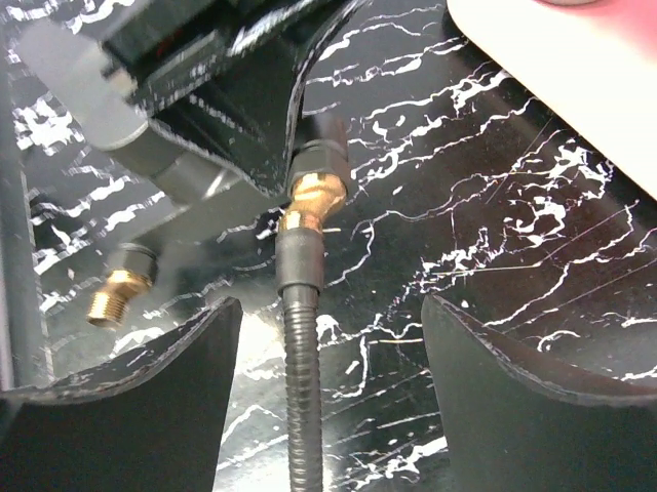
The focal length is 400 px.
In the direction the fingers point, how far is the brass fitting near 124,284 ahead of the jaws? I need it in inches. 2.1 in
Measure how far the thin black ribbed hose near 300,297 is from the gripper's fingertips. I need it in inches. 0.6 in
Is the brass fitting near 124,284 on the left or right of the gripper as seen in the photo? left
